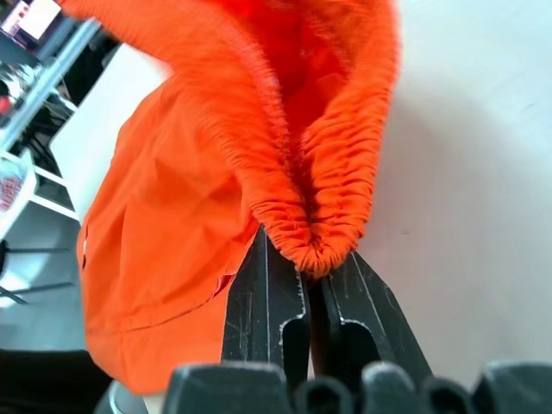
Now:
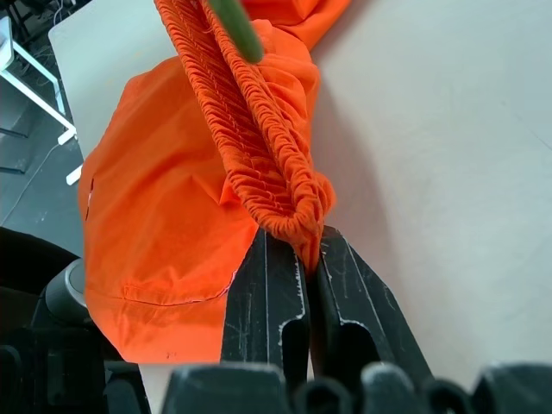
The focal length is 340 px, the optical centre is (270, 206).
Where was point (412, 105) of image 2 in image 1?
[474, 76]
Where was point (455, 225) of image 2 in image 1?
out of view
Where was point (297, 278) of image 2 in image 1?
on the gripper
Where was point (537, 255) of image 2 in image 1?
out of view
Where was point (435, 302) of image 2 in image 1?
out of view
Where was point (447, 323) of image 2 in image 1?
out of view
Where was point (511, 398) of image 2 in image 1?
on the gripper
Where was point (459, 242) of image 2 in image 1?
out of view
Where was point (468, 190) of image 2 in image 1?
out of view
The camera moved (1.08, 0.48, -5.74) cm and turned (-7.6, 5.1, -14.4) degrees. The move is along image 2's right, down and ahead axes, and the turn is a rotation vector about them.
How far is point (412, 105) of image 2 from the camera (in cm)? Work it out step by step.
Same point in image 1: (474, 76)
Lens distortion: small
Corrected for the turn = (474, 76) rotated by (7.6, -5.1, 14.4) degrees = (475, 83)
Parallax in x = 475 - 412 = 63 px
Pixels from centre = 475 - 270 = 205 px
Depth = (focal length * move right - pixels from centre * move ahead) / parallax = (340 * 1.08 - 205 * (-5.74)) / 63 = (367.2 - (-1176.7)) / 63 = 1543.9 / 63 = 24.5 cm
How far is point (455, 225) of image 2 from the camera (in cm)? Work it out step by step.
Same point in image 1: out of view, so can't triangulate
Depth by eye ~ 18.9 cm
